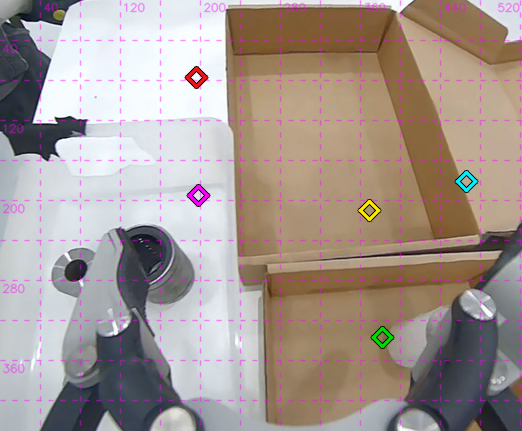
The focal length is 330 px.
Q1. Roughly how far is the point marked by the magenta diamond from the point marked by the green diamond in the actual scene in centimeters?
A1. about 23.4 centimetres

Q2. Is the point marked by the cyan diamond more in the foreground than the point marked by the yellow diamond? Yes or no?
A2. yes

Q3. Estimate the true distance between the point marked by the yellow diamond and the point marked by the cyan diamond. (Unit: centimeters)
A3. about 10.1 centimetres

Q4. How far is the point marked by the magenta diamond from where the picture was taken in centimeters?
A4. about 36.5 centimetres

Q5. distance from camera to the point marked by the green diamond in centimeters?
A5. about 29.3 centimetres

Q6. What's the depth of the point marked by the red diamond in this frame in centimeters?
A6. about 44.0 centimetres

